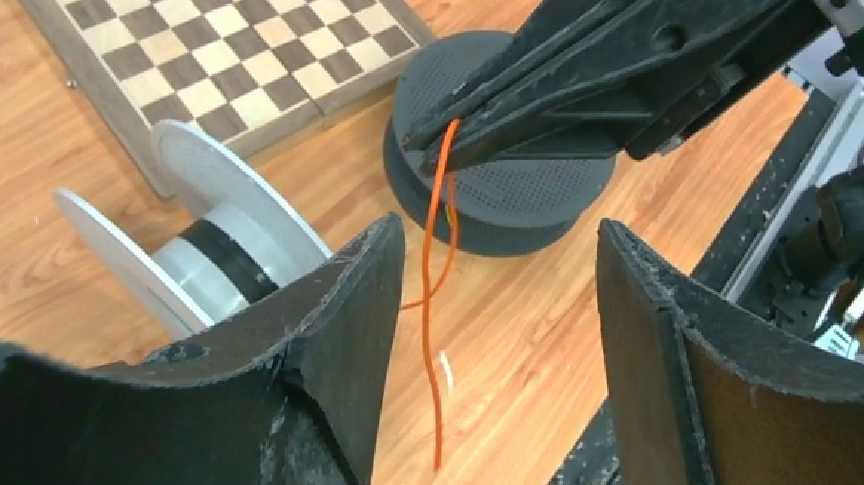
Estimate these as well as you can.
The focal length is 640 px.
(1) Does the dark grey spool at 526,199 sit on the left-hand side of the gripper in this picture? Yes or no?
Solution: no
(2) Q: how far are the fingertips from the white spool at 227,193 (mm)?
Solution: ~272 millimetres
